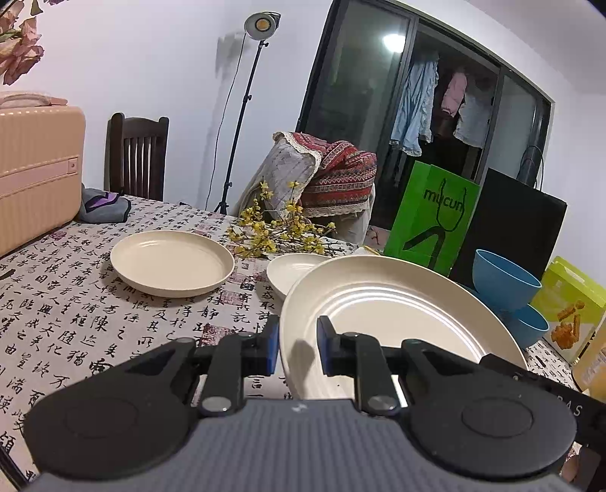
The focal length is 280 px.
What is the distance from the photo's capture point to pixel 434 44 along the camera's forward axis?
1934mm

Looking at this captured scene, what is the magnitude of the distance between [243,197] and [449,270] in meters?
0.98

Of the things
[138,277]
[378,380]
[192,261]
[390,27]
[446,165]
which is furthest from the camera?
[446,165]

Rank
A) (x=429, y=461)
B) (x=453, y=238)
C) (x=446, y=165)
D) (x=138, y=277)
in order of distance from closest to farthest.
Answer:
1. (x=429, y=461)
2. (x=138, y=277)
3. (x=453, y=238)
4. (x=446, y=165)

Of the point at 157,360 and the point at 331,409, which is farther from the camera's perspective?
the point at 157,360

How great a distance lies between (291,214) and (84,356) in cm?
47.1

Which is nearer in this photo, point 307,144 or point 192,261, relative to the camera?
point 192,261

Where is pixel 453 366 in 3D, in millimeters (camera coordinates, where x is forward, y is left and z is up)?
(77, -50, -37)

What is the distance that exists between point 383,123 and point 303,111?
621 millimetres

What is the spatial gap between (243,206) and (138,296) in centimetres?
103.4

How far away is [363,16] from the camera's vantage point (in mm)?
1610

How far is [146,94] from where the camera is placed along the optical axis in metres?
0.85

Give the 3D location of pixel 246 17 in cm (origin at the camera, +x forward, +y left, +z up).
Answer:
(147.8, 38.4, 168.1)

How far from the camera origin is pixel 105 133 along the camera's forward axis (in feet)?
2.27

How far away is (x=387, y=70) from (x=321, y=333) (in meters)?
2.32

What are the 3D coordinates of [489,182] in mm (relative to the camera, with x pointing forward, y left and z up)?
(609, -496, 184)

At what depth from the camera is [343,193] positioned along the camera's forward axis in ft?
3.86

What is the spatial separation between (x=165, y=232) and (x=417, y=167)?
1.997ft

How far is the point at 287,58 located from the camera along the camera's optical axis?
63.89 inches

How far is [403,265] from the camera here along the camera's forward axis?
0.762 ft

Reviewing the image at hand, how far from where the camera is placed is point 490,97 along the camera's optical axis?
88.16 inches

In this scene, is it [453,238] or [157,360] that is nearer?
[157,360]

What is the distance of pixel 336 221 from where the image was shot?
1.32m
